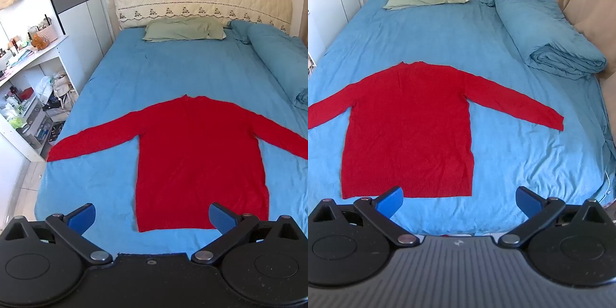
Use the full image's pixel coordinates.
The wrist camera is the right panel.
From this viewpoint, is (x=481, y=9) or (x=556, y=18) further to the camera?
(x=481, y=9)

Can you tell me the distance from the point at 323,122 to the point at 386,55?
44.7 cm

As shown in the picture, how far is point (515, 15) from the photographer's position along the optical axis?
0.79 metres

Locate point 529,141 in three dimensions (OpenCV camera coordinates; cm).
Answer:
(24.6, -4.5, 60.7)

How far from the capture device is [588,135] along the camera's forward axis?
65.6cm

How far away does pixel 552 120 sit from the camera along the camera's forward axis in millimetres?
657

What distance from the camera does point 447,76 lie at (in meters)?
0.69

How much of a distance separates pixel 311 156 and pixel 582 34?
5.010 ft

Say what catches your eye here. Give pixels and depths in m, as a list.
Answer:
- red sweater (408, 113): 0.592 m
- rolled blue blanket (562, 47): 0.636 m

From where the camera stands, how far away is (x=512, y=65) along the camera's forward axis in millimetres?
765

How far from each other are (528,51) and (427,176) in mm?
733

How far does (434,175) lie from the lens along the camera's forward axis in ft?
1.70

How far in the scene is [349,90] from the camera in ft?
1.98

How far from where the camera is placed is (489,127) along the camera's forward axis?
61.1cm

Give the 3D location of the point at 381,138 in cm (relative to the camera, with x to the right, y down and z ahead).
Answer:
(-26.6, -5.0, 54.4)

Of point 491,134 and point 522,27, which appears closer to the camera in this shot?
point 491,134

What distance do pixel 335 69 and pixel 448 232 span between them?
905mm

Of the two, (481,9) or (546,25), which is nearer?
(546,25)
